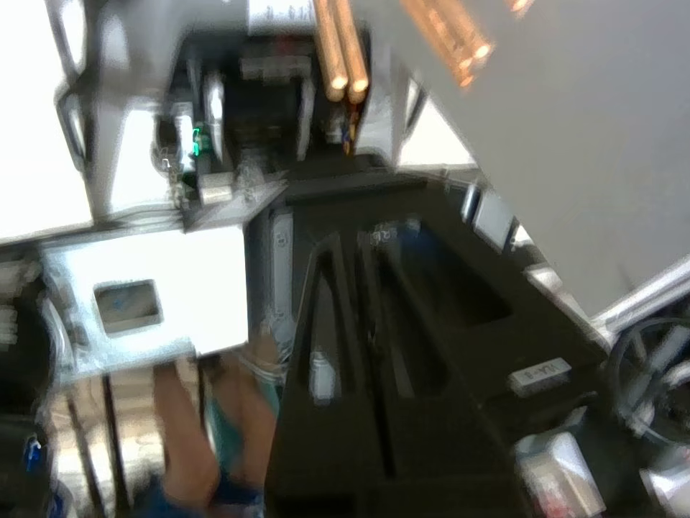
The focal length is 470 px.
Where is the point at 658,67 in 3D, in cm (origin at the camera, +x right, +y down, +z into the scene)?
(10.5, -6.5, 16.6)

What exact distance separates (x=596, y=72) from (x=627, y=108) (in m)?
0.018

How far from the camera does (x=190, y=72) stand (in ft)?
2.049

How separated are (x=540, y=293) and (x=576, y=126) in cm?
17.7

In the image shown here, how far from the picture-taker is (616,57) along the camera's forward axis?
0.574ft

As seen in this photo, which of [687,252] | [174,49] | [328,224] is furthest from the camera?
[174,49]

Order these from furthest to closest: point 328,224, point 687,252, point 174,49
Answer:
point 174,49 → point 328,224 → point 687,252

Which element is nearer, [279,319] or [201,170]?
[279,319]

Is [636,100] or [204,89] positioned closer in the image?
[636,100]

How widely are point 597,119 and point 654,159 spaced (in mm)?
25

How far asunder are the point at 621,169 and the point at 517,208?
4.4cm

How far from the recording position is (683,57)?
0.527 ft

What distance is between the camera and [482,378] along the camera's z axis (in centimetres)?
28.7

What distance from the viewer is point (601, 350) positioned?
30.5cm

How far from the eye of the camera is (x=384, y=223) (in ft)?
1.344

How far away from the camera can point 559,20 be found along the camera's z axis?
188 mm

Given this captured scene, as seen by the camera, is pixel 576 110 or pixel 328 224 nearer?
pixel 576 110

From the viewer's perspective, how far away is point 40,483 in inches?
10.76

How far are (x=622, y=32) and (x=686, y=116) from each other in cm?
3.7

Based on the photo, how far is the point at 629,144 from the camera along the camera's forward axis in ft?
0.577

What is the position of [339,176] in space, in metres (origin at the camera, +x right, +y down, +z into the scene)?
(-0.007, -0.079, 0.450)

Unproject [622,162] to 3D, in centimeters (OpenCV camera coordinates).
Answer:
(10.1, -3.5, 17.8)
